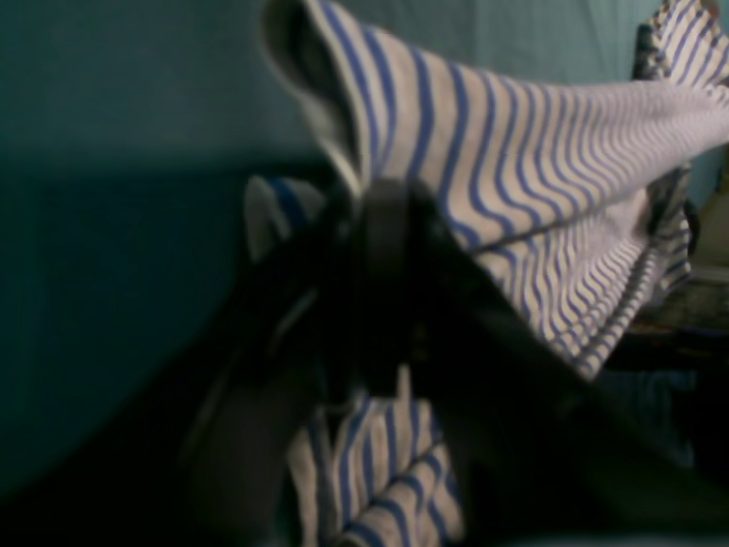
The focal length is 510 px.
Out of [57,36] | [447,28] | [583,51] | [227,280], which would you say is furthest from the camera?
[583,51]

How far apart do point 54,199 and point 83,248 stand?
13 millimetres

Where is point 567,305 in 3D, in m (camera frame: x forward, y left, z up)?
(0.377, -0.151, -0.024)

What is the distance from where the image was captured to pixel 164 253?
133 mm

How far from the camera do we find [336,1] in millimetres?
163

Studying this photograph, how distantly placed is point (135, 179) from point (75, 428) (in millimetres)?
61

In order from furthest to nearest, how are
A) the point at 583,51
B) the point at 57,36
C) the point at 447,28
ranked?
the point at 583,51 > the point at 447,28 > the point at 57,36

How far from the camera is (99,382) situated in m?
0.127

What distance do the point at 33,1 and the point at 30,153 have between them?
0.030 metres

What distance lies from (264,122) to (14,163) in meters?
0.064

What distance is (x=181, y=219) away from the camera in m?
0.135

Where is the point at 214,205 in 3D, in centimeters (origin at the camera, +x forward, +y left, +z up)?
(14.1, 4.1, 1.9)

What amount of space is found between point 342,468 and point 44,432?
10.8 cm

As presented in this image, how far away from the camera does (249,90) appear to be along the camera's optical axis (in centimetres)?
14.3

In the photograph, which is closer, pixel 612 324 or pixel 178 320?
pixel 178 320

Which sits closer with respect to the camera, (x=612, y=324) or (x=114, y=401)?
(x=114, y=401)

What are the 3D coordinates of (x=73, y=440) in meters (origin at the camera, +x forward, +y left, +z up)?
(0.124, 0.069, -0.039)

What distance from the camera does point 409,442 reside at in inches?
8.95

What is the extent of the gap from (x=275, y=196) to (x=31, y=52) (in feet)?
0.214

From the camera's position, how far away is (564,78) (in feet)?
1.033

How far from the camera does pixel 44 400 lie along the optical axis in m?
0.118

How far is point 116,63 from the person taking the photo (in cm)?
11.7

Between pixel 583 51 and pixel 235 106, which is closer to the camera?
pixel 235 106
